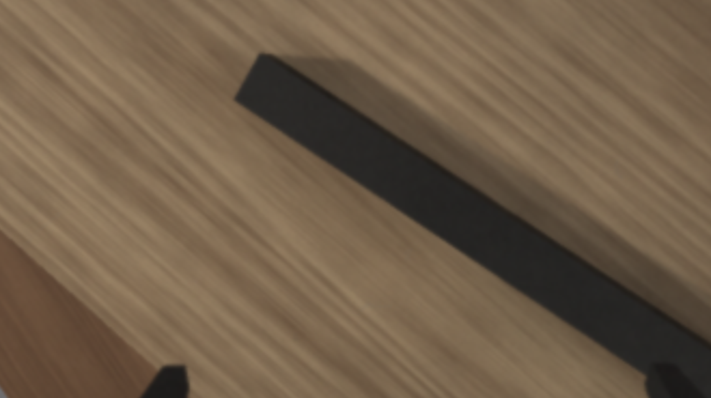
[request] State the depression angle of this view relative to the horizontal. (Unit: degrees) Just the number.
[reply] 75
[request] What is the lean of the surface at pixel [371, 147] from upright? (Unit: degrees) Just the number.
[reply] 90
